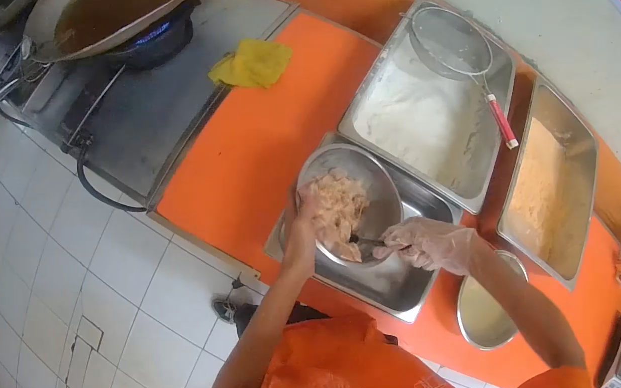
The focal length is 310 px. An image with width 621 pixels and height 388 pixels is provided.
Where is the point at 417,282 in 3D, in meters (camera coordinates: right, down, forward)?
(0.217, 0.176, 0.577)

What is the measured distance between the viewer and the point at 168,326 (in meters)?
1.33

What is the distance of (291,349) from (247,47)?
0.70 metres

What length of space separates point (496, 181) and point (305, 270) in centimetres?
56.6

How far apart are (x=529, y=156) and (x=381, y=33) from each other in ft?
1.99

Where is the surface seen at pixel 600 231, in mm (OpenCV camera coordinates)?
(1026, 89, 725)

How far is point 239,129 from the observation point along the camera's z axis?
67.7cm

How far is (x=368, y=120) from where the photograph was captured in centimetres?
72.5

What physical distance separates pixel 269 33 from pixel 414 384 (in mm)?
848

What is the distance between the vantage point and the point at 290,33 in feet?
2.48

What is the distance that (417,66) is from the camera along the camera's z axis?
78.7cm

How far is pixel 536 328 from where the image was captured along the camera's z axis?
1.044ft

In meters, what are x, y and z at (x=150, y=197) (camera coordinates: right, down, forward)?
(-0.362, -0.002, 0.633)

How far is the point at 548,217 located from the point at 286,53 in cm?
85.9

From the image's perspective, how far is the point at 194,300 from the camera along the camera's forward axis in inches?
53.32

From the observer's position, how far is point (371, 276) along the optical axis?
0.65 metres

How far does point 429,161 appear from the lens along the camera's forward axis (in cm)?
69.8
